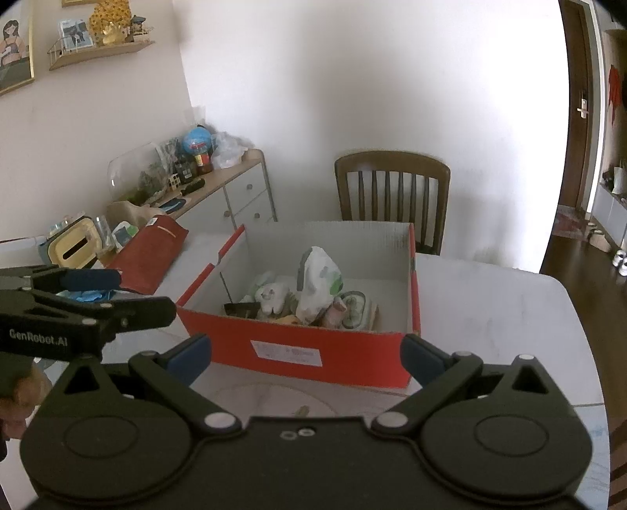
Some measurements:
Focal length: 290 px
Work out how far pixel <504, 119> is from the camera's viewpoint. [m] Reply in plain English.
In this image, the depth of pixel <504, 119> is roughly 0.776 m.

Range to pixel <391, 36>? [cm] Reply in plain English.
Pixel <391, 36> is at a depth of 75.7 cm.

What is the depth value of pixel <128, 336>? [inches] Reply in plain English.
The distance from the camera to pixel <128, 336> is 17.9 in.

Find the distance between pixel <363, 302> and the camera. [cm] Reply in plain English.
Pixel <363, 302> sits 38.2 cm from the camera.

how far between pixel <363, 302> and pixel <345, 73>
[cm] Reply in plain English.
Between pixel <363, 302> and pixel <345, 73>, the distance is 93.9 cm.

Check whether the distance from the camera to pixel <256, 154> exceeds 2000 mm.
No

